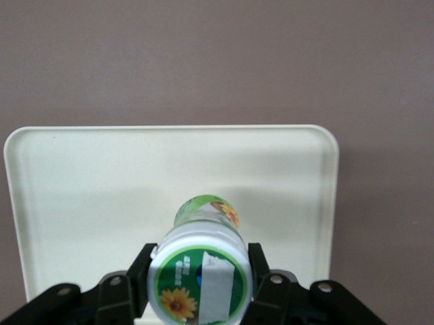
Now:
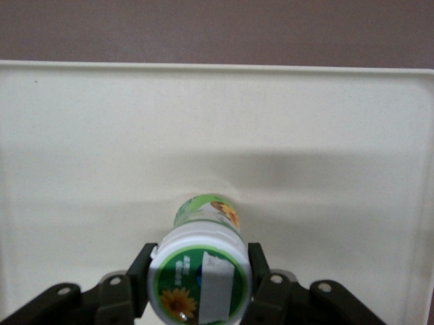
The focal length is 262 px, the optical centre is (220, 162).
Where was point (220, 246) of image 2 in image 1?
moved
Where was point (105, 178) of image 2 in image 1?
[102, 201]
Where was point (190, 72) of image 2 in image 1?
[157, 129]
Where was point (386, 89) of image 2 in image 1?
[292, 136]
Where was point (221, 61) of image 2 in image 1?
[177, 121]
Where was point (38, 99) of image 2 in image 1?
[56, 149]
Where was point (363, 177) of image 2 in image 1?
[280, 196]
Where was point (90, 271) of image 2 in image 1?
[94, 265]
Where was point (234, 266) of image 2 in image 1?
moved
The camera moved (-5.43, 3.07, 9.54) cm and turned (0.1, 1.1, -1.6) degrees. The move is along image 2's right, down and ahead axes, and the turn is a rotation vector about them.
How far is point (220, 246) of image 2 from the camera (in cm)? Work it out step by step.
In image 1: it moved, so can't triangulate
Depth ≈ 12.6 cm
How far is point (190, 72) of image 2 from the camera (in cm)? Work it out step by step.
In image 1: (157, 129)
Lens distortion: small
Without the rotation = (157, 129) rotated by (-0.1, -1.1, 1.6) degrees = (153, 127)
Disparity in y = 127 - 72 = 55 px
Pixels from centre = 127 - 162 = -35 px
Depth = (focal length × move down - pixels from centre × move ahead) / disparity = (262 × 3.07 - (-35) × 9.54) / 55 = (804.34 - (-333.9)) / 55 = 1138.24 / 55 = 20.7 cm
